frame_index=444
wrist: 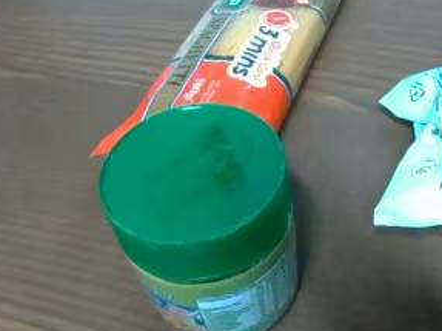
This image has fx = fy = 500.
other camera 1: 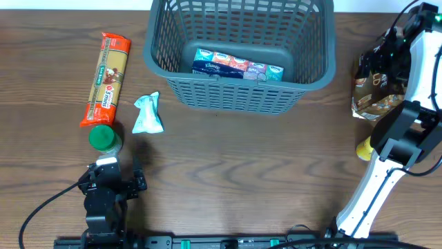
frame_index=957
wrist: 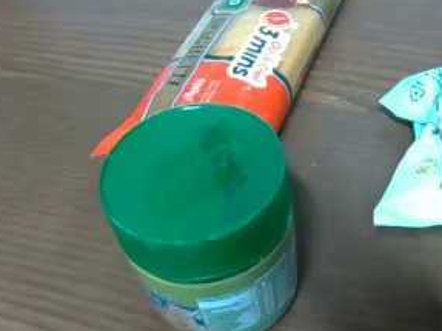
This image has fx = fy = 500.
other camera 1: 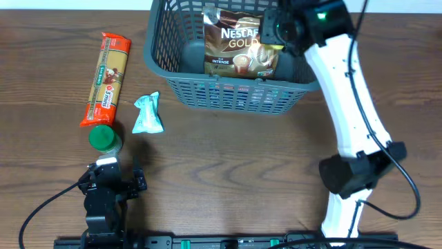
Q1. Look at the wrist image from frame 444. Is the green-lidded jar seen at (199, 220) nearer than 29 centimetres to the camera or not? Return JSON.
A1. {"value": true}

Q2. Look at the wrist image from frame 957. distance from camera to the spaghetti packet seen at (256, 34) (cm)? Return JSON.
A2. {"value_cm": 31}

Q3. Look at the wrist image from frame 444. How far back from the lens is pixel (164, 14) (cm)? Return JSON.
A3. {"value_cm": 41}

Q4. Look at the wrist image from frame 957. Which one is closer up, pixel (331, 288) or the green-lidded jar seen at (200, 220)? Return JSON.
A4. {"value": "green-lidded jar seen at (200, 220)"}

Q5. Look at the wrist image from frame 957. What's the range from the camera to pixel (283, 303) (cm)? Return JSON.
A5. {"value_cm": 21}

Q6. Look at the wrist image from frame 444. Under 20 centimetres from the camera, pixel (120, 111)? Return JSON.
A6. {"value": false}

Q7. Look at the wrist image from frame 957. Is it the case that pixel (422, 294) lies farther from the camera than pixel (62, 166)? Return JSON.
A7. {"value": false}

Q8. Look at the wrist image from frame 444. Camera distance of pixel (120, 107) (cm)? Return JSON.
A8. {"value_cm": 34}

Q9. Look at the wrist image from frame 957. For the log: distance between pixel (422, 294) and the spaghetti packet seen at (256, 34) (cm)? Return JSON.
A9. {"value_cm": 18}

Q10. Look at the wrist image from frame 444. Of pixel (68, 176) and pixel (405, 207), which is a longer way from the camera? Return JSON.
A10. {"value": "pixel (68, 176)"}

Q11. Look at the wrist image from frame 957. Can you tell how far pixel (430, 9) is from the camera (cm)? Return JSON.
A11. {"value_cm": 36}

